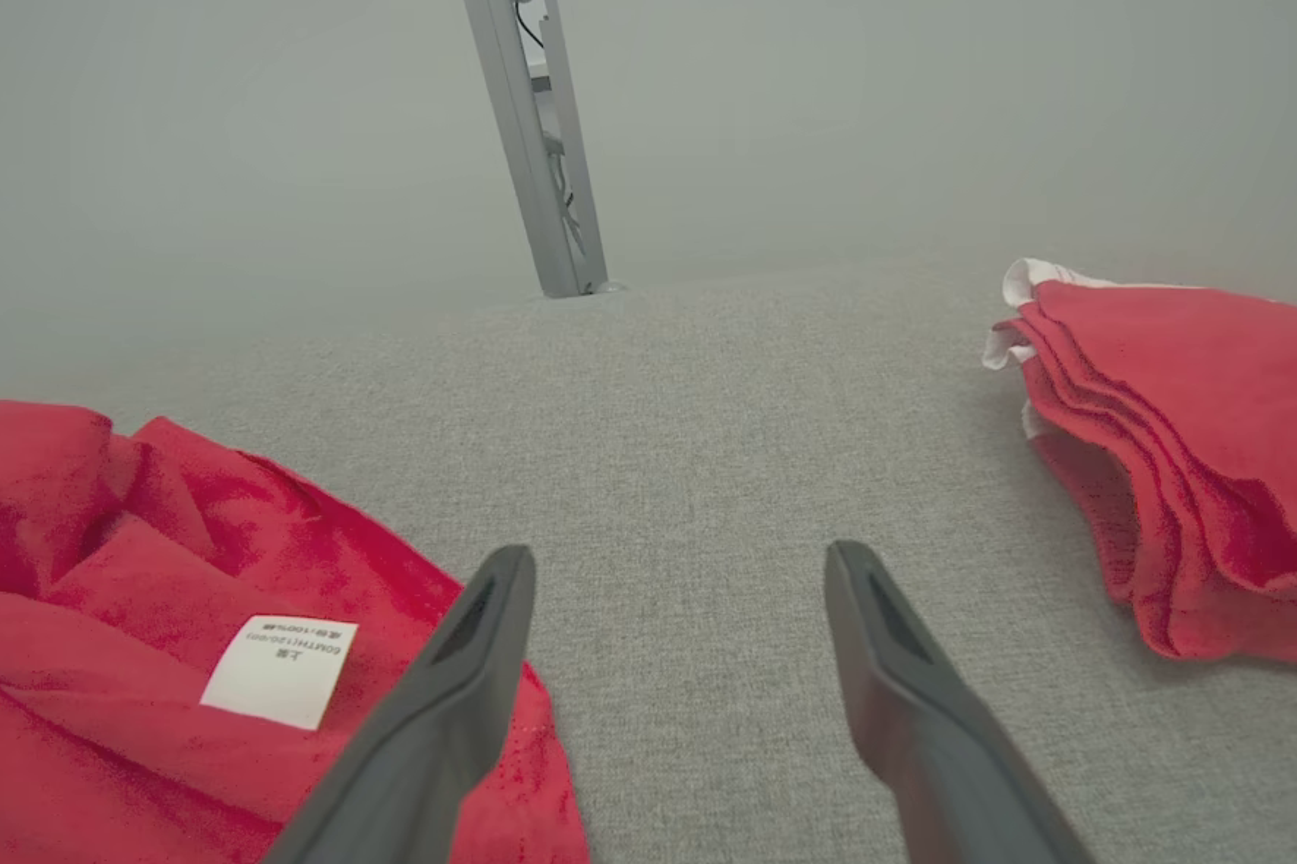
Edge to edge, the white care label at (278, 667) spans 2.6 cm.
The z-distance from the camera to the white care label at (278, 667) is 16.5 cm.
